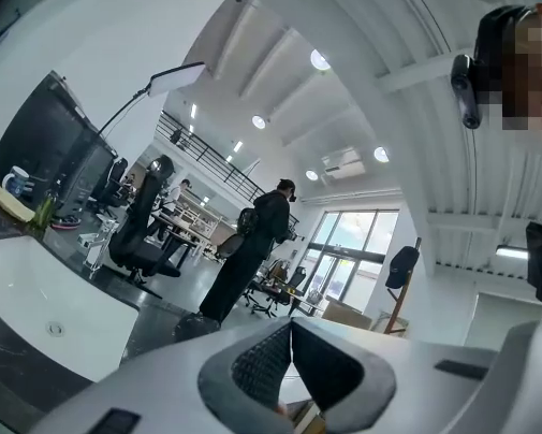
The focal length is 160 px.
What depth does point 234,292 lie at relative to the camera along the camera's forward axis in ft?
4.432

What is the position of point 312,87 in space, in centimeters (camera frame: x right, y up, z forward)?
(110.8, 381.5, 403.9)

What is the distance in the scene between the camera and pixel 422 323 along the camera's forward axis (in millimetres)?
2055

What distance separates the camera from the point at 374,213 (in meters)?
4.897

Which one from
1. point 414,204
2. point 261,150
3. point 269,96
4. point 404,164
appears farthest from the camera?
point 261,150

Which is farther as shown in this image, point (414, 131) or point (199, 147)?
point (199, 147)

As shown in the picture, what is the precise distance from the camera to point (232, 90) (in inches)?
210.82

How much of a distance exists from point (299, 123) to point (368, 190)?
3331mm

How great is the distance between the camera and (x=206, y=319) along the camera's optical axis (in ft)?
1.839

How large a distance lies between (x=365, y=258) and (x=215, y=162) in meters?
6.139

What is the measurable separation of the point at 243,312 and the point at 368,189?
5127mm

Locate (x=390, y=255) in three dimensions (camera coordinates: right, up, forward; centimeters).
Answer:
(314.0, -95.7, 353.1)

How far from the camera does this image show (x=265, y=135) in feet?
20.917

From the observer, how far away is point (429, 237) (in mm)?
1801

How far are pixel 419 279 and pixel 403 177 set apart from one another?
2909 mm

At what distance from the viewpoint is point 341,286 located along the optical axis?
440.1 centimetres

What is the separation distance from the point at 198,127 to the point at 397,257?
7.679m

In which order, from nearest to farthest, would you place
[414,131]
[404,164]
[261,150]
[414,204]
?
[414,131] → [404,164] → [414,204] → [261,150]

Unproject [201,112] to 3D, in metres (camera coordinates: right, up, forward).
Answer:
(-2.850, 4.236, 5.891)

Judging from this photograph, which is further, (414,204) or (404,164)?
(414,204)

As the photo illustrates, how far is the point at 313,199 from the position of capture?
22.064 ft

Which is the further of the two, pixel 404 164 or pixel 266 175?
pixel 266 175

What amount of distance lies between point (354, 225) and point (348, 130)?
317.0cm
